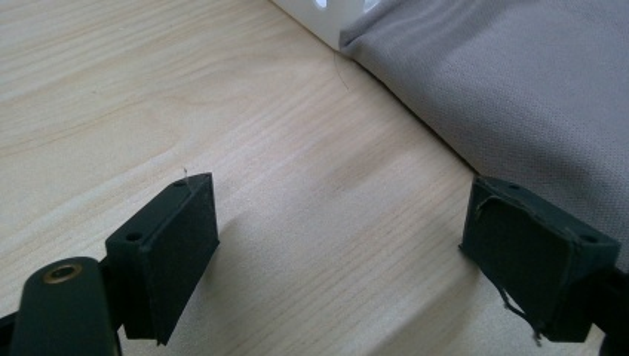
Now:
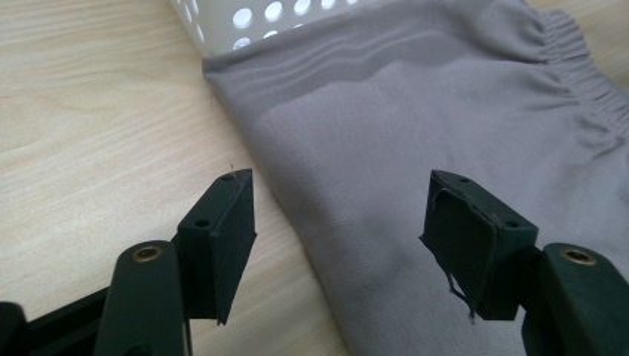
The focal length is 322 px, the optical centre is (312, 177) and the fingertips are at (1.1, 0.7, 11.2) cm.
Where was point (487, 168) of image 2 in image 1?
out of view
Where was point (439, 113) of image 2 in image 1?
out of view
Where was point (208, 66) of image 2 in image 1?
[348, 34]
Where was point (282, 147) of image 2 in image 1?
[486, 95]
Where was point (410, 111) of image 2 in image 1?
[619, 31]
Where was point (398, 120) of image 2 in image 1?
[609, 43]
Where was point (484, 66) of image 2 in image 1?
out of view
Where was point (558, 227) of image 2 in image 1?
out of view
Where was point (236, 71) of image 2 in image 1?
[384, 26]
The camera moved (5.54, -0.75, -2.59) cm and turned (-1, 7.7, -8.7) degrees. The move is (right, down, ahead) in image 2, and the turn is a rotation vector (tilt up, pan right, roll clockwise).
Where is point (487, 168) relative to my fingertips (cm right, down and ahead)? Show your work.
Match in image 1: out of view, so can't triangulate
Depth ≈ 15.5 cm
Right of the camera = (x − centre x) × depth / focal length = (487 − 312) × 15.5 / 322 = 8.4 cm
Down from the camera = (y − centre y) × depth / focal length = (168 − 177) × 15.5 / 322 = -0.4 cm
Offset = (right, down, depth) − fingertips = (8.4, -0.4, 15.5) − (1.1, 0.7, 11.2) = (7.3, -1.1, 4.3) cm
Between the fingers? no
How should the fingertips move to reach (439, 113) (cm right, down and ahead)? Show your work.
Match in image 1: out of view, so can't triangulate
Depth ≈ 16.6 cm
Right of the camera = (x − centre x) × depth / focal length = (439 − 312) × 16.6 / 322 = 6.5 cm
Down from the camera = (y − centre y) × depth / focal length = (113 − 177) × 16.6 / 322 = -3.3 cm
Offset = (right, down, depth) − fingertips = (6.5, -3.3, 16.6) − (1.1, 0.7, 11.2) = (5.4, -4.0, 5.4) cm
Between the fingers? no
